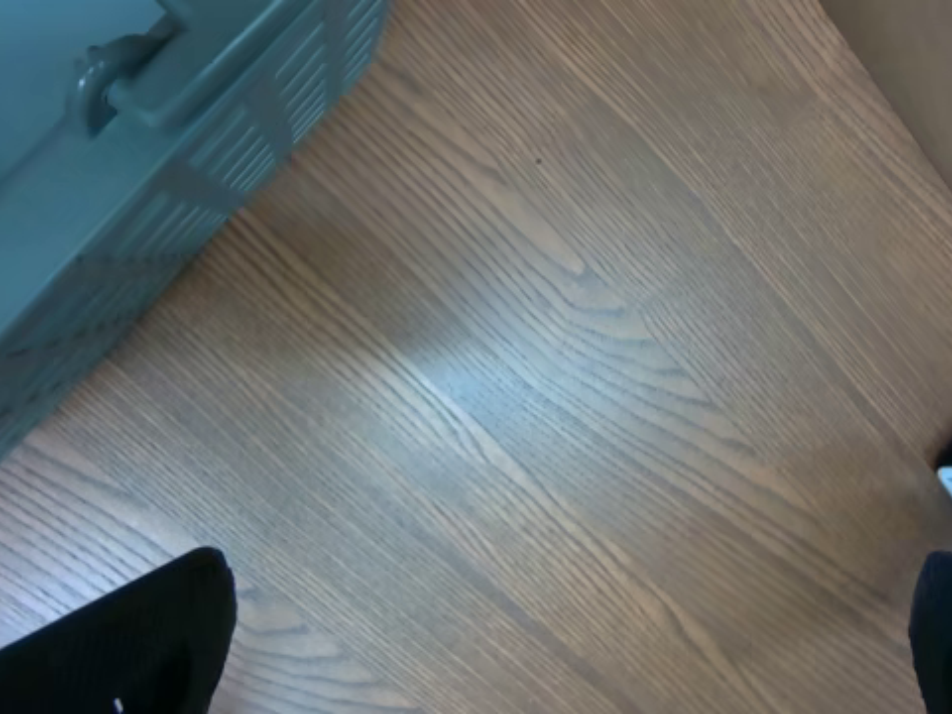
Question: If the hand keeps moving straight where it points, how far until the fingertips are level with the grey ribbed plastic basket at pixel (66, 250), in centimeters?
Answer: roughly 8.6 cm

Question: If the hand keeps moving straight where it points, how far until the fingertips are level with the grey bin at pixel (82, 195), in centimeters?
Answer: roughly 9.2 cm

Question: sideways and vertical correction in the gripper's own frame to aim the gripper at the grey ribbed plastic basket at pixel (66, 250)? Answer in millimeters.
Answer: left 126 mm, up 25 mm

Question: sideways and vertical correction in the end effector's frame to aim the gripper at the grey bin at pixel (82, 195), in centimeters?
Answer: left 12.2 cm, up 3.8 cm

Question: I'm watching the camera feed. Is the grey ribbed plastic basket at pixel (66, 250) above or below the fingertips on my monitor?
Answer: above

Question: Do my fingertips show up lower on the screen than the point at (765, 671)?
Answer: no

